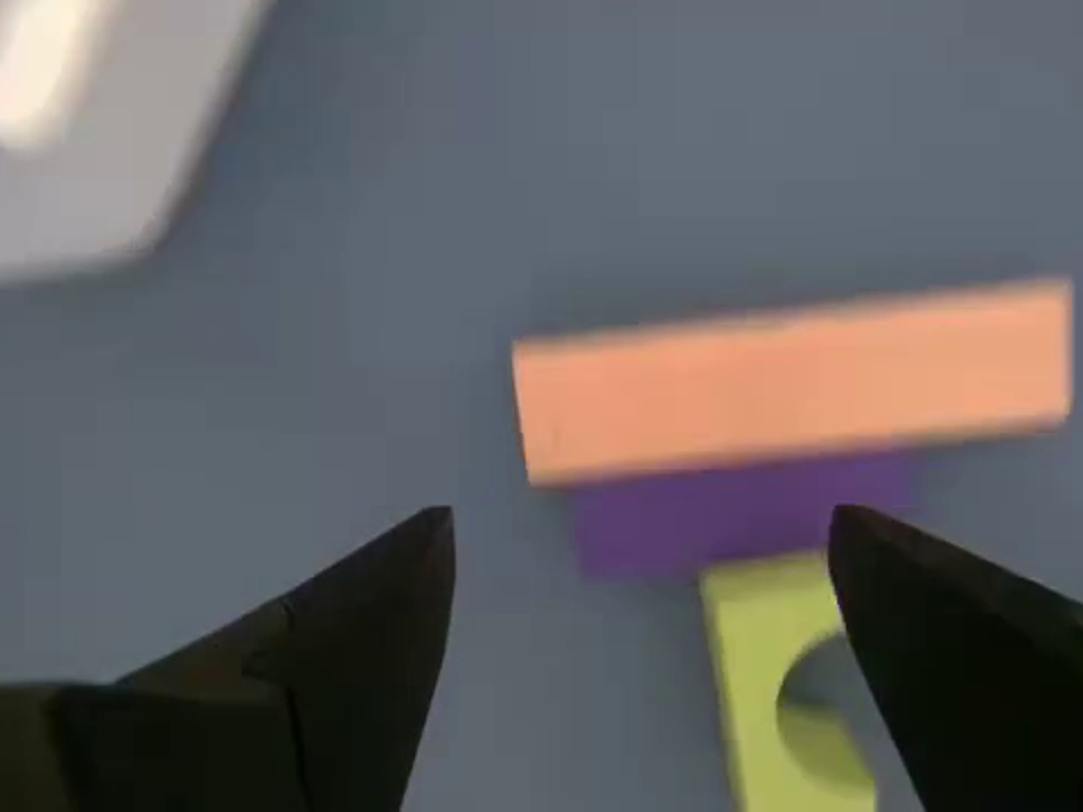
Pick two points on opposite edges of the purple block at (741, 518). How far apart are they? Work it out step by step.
Real size: about 8.4 cm
Opposite edges: (576, 537), (908, 499)
Size in the image = sqrt((908 - 576)^2 + (537 - 499)^2) = 334 px
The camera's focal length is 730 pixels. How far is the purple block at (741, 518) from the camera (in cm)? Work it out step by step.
Distance from the camera = focal length * real size / size in the image = 730 * 8.4 / 334 = 18.4 cm
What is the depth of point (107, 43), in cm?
12.6
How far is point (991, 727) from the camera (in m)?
0.071
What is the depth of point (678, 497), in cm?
17.6
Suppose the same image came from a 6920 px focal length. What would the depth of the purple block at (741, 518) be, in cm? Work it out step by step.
Distance from the camera = focal length * real size / size in the image = 6920 * 8.4 / 334 = 174.0 cm
